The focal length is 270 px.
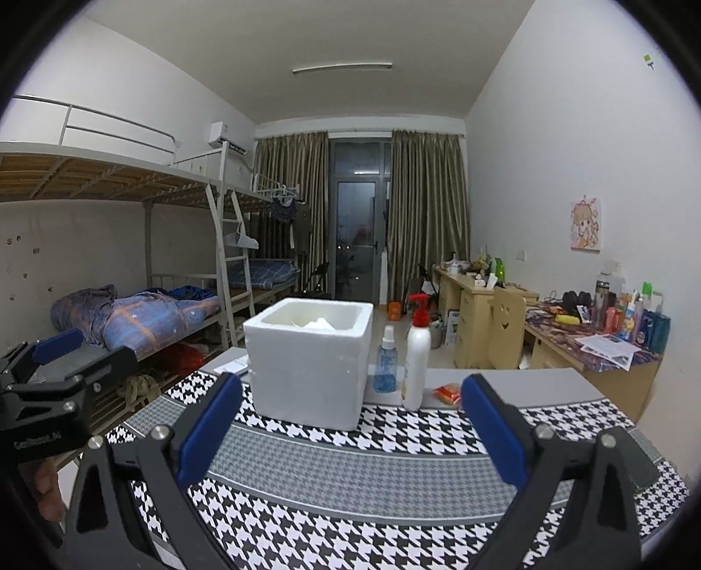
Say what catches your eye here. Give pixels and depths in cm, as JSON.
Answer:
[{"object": "blue spray bottle", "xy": [385, 364], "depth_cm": 48.1}, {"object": "white foam box", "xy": [309, 355], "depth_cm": 35.1}, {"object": "houndstooth cloth", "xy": [372, 474], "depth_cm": 28.7}, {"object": "small red packet", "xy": [447, 391], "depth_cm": 44.9}, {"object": "white pump bottle", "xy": [416, 355], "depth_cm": 40.8}]

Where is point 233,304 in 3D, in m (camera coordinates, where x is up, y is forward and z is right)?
(-0.048, 2.108, -0.988)

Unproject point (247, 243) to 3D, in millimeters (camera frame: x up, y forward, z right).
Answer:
(450, 2033, -839)

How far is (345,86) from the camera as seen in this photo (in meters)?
2.72

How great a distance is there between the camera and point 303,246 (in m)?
3.73

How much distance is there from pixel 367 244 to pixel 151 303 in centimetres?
323.2

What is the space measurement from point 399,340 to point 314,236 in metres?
2.05

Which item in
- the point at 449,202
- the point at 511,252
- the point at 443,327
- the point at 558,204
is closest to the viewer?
the point at 558,204

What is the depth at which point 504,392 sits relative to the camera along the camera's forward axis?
0.46 meters

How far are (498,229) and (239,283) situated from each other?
300.6 centimetres

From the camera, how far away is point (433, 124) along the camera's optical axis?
3.34m

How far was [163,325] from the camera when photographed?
45.39 inches

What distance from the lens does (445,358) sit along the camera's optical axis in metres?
2.33

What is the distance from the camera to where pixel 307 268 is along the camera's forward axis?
3969 millimetres

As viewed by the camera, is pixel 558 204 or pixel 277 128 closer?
pixel 558 204

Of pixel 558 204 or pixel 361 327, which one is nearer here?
pixel 361 327

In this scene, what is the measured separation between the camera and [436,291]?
124.71 inches

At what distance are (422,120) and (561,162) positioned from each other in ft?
9.29
